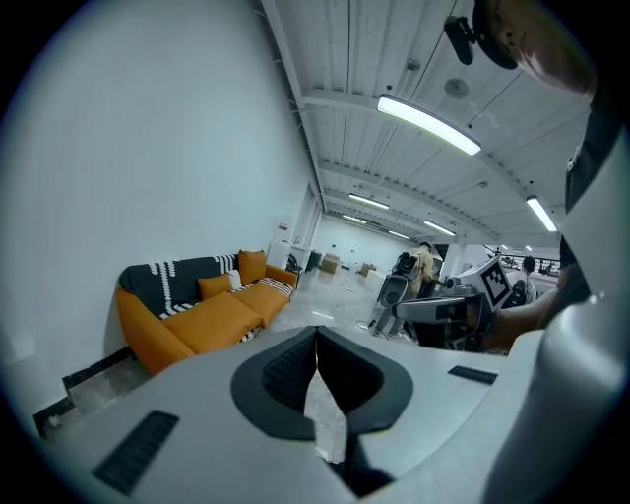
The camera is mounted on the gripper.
sensor-to-spot at (243, 135) distance - 3.5 feet
the spot at (371, 194) camera distance - 13.2 feet
the spot at (424, 320) vs the spot at (255, 168) farther - the spot at (255, 168)
